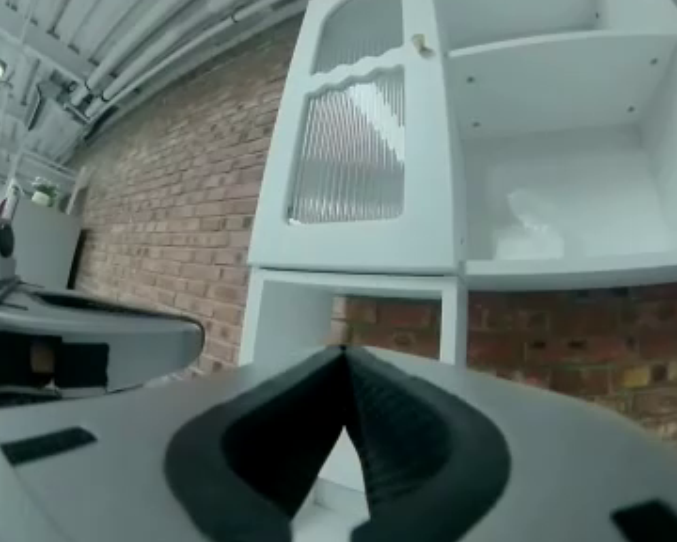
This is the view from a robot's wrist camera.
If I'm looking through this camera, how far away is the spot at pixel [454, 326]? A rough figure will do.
0.28 m
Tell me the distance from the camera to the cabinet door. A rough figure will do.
0.37 m
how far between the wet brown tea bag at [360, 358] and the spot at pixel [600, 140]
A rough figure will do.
not in view
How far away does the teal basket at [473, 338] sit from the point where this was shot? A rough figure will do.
not in view
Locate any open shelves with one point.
[593, 119]
